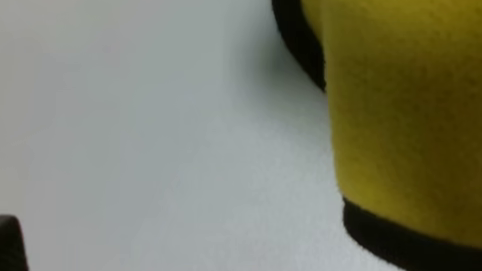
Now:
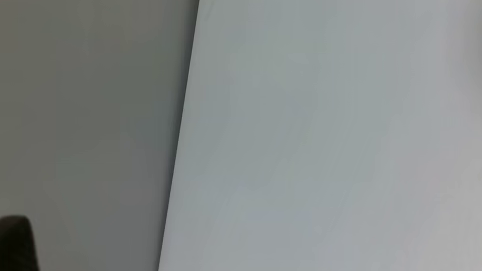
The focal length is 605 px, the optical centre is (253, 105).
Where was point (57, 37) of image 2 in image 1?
out of view
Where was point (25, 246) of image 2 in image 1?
on the gripper
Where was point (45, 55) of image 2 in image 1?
out of view
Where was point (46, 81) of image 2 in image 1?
out of view
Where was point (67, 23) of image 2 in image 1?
out of view
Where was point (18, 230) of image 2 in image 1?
on the gripper
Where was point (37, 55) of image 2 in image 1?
out of view
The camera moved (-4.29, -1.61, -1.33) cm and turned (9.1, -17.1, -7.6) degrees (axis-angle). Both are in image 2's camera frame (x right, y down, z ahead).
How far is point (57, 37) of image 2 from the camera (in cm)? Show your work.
Match in image 1: out of view, so can't triangulate
Depth: about 39.5 cm
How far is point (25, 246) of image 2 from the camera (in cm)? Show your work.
Match in image 1: it moves with the camera, so can't triangulate
Depth: about 11.7 cm
